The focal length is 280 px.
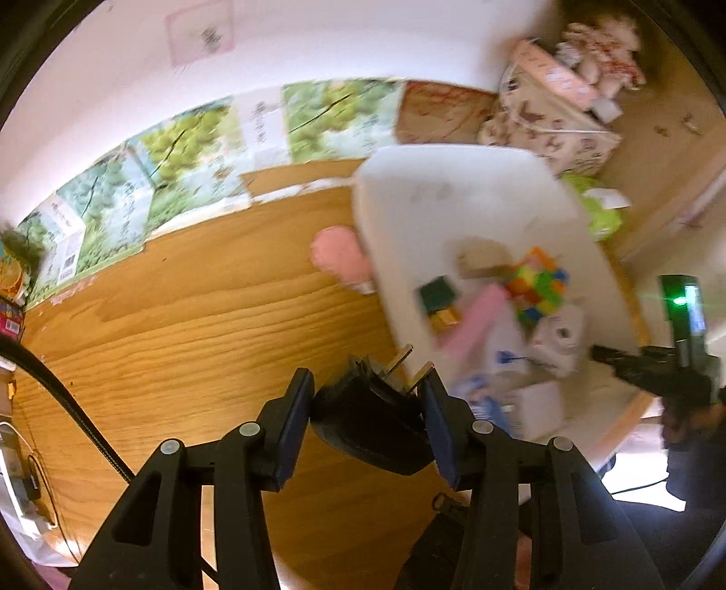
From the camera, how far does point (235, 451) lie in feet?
0.200

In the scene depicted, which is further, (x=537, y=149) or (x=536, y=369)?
(x=537, y=149)

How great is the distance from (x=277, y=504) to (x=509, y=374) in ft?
0.800

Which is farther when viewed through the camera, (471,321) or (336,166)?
(336,166)

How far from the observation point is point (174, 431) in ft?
0.656

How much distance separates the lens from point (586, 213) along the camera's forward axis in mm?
286

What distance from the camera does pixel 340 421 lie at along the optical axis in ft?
0.309

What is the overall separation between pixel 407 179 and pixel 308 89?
0.549 feet

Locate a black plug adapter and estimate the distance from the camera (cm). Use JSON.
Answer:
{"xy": [370, 420], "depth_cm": 9.4}

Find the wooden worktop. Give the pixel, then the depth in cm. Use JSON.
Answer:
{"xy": [204, 327], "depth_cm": 24.0}

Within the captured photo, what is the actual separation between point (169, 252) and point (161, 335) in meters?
0.100

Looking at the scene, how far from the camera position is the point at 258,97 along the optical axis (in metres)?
0.244

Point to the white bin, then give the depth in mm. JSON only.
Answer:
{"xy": [453, 191], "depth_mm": 309}

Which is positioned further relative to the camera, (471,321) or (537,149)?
(537,149)

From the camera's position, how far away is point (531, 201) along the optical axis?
29.6 cm

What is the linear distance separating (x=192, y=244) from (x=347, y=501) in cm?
30.9

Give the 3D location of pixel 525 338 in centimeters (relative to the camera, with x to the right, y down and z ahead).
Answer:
(16.1, 3.5, 24.5)

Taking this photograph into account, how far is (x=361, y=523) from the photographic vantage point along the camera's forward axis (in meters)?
0.190

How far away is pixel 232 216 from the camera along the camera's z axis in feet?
0.943

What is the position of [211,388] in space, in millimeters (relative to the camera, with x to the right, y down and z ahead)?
(-139, 78, 220)
